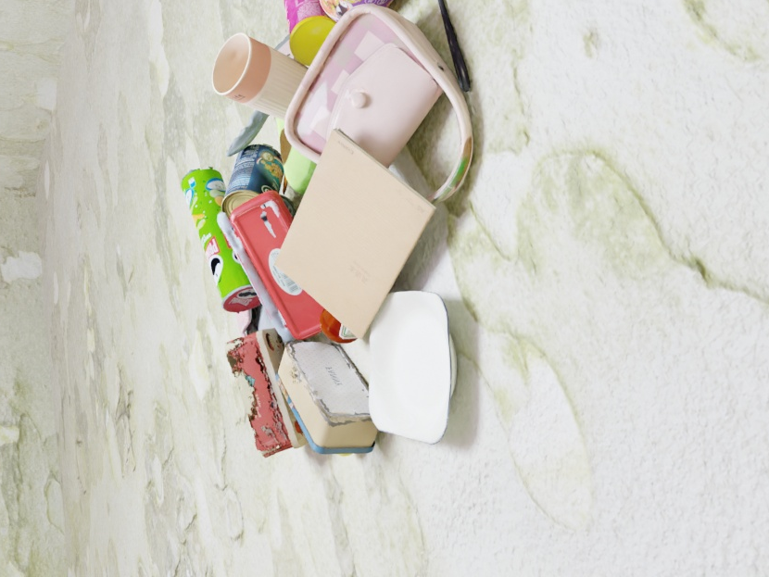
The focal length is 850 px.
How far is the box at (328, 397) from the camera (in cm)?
107.3
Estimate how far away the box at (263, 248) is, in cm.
115.9
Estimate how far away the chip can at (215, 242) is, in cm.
130.8
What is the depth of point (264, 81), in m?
1.06
